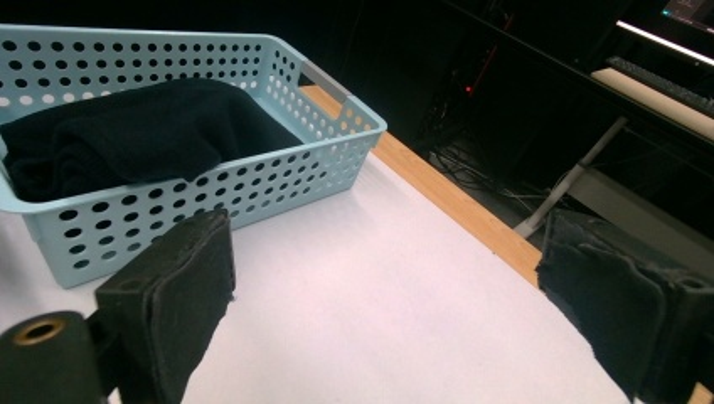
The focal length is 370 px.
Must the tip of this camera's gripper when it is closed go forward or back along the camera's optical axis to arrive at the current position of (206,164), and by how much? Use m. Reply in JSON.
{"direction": "forward", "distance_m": 0.116}

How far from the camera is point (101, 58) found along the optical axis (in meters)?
0.339

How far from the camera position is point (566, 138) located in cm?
151.7

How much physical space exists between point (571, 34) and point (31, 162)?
5.172ft

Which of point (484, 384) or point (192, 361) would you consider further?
point (484, 384)

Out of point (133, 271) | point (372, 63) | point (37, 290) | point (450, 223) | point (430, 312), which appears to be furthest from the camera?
point (372, 63)

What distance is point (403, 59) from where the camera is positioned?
1539 mm

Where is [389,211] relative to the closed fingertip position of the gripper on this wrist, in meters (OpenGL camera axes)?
(0.028, -0.001, -0.284)

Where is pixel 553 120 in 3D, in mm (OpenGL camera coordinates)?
(842, 353, -1548)

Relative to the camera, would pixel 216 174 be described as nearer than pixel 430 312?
Yes

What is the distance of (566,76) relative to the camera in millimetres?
937

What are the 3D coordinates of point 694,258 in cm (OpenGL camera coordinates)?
(116.5, -19.0, -124.7)

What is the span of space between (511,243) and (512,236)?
1.5cm

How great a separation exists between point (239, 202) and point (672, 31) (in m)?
1.489

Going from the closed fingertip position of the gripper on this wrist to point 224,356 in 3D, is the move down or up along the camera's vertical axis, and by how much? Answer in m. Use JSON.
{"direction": "down", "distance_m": 0.090}

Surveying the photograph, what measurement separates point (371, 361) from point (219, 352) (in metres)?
0.105

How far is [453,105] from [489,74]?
235 millimetres

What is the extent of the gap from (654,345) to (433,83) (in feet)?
5.260

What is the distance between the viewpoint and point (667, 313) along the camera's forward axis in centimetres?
6.1

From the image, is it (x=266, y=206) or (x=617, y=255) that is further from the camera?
(x=266, y=206)

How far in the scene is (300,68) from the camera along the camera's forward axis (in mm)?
432

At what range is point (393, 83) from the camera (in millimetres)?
1610

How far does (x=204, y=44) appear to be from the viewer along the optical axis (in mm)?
397

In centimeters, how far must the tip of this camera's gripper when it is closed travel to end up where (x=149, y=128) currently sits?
16.1

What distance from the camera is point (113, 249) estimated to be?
0.774 feet

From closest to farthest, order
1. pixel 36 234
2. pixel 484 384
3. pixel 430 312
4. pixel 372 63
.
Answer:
1. pixel 36 234
2. pixel 484 384
3. pixel 430 312
4. pixel 372 63

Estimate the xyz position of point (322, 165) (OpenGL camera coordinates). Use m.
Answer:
(-0.030, 0.034, -0.334)
